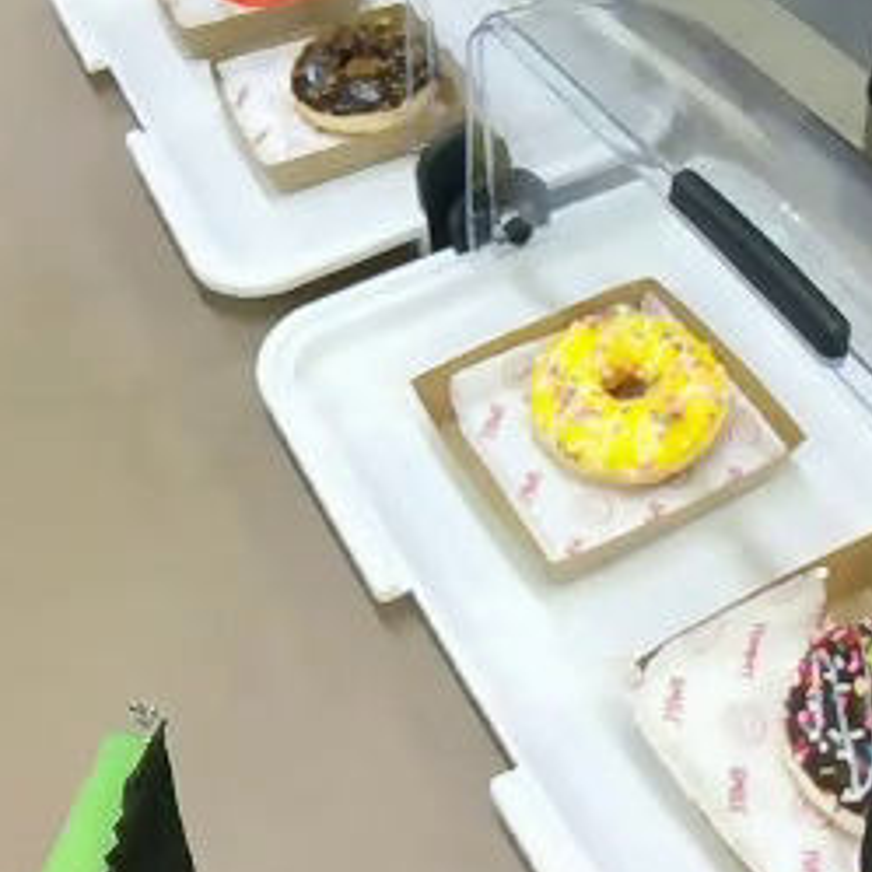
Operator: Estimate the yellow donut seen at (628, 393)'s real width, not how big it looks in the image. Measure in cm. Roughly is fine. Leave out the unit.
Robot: 9
